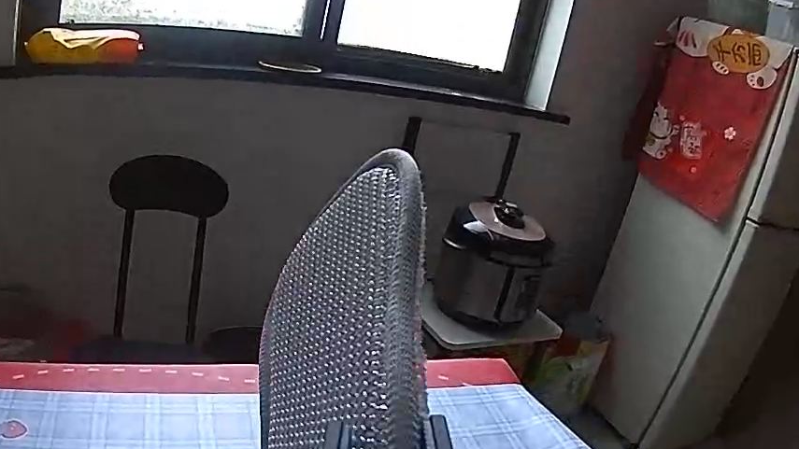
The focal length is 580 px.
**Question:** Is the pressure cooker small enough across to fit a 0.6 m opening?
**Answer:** yes

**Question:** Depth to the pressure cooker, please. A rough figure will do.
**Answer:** roughly 1.3 m

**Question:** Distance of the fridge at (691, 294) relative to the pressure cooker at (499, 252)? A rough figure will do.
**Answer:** roughly 0.7 m

